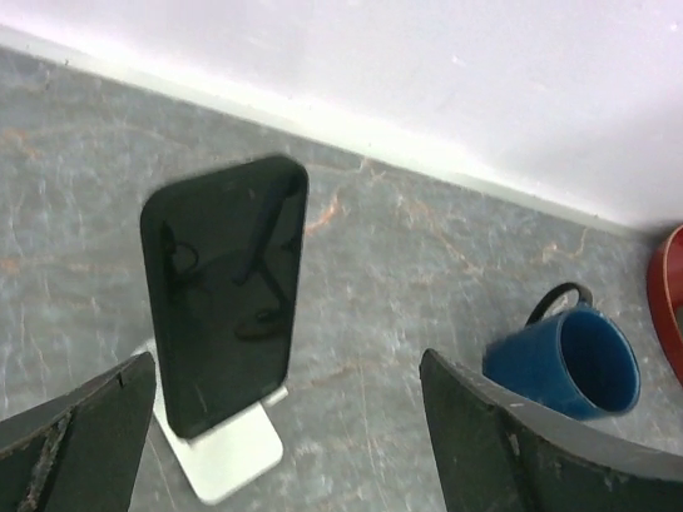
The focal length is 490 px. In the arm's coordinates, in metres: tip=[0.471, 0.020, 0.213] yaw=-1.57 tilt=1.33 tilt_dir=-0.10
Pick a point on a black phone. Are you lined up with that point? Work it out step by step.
Black phone: at (223, 230)
Where the gripper would land if lowered straight down: (197, 433)
Offset right in the image ≈ -0.015 m, ignoring height (the point only appears right of the landing spot because of the viewpoint)
Offset up in the image ≈ 0.063 m
Image right, in the arm's axes = (cos(yaw), sin(yaw)) = (cos(-1.57), sin(-1.57)) = (0.001, -1.000)
Image up, in the arm's axes = (-sin(yaw), cos(yaw)) = (1.000, 0.001)
Move = offset right × image right + offset up × image up = -0.015 × (0.001, -1.000) + 0.063 × (1.000, 0.001) = (0.063, 0.015) m
Goal = tip + move = (0.471, 0.020) + (0.063, 0.015) = (0.534, 0.035) m
Distance to move = √(0.063² + 0.015²) = 0.065 m
Lined up (within 0.02 m)? 0.065 ≥ 0.02, so no
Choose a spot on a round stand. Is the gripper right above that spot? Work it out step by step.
Round stand: at (219, 462)
Where the gripper would land if lowered straight down: (197, 433)
Offset right in the image ≈ 0.026 m
Offset up in the image ≈ -0.008 m
Image right, in the arm's axes = (cos(yaw), sin(yaw)) = (cos(-1.57), sin(-1.57)) = (0.001, -1.000)
Image up, in the arm's axes = (-sin(yaw), cos(yaw)) = (1.000, 0.001)
Move = offset right × image right + offset up × image up = 0.026 × (0.001, -1.000) + (-0.008) × (1.000, 0.001) = (-0.008, -0.026) m
Goal = tip + move = (0.471, 0.020) + (-0.008, -0.026) = (0.463, -0.006) m
Distance to move = √((-0.008)² + (-0.026)²) = 0.027 m
Lined up (within 0.02 m)? 0.027 ≥ 0.02, so no
